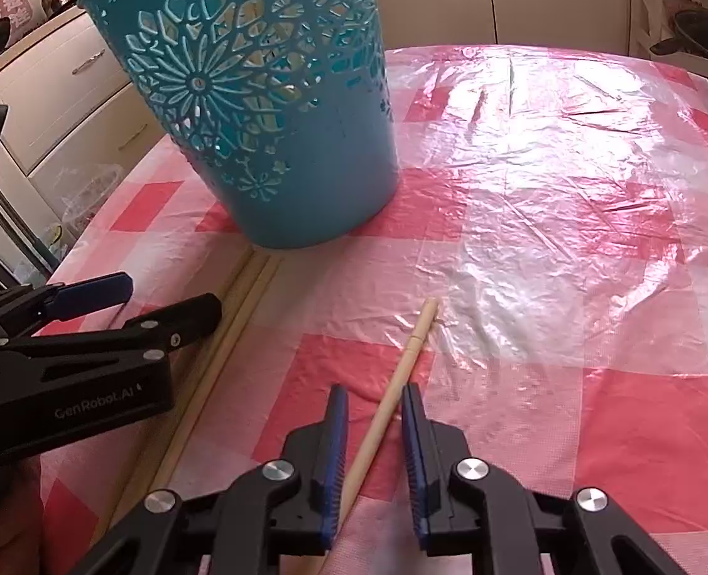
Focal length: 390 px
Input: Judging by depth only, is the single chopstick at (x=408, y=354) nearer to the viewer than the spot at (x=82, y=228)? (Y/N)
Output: Y
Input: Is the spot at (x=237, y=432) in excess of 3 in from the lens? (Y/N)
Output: Y
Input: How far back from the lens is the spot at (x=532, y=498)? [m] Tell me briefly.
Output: The spot at (x=532, y=498) is at a depth of 0.068 m.
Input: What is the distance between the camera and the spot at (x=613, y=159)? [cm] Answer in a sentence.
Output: The estimated depth of the spot at (x=613, y=159) from the camera is 17.8 cm.
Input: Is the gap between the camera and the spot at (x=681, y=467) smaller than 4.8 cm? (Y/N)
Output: N
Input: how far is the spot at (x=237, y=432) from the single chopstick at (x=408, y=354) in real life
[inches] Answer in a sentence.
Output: Measured in 3D, the distance from the single chopstick at (x=408, y=354) to the spot at (x=237, y=432) is 2.9 in.
